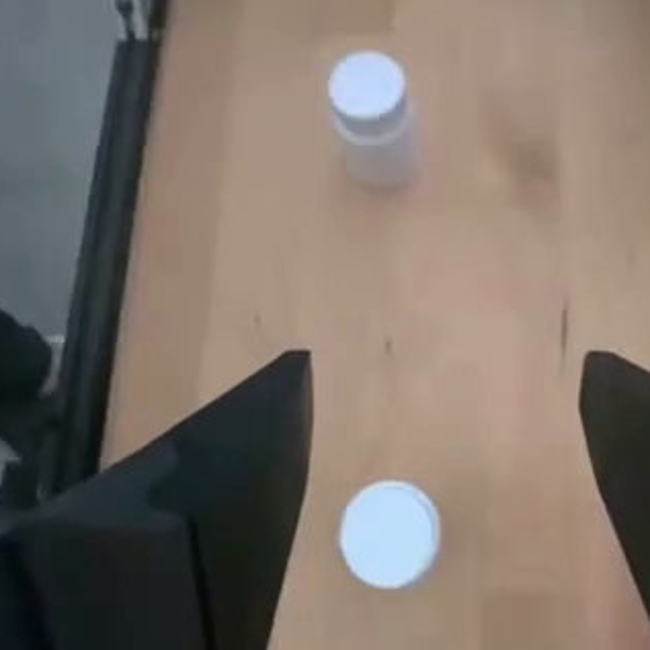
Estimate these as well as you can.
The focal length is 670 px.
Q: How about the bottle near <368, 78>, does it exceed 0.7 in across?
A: yes
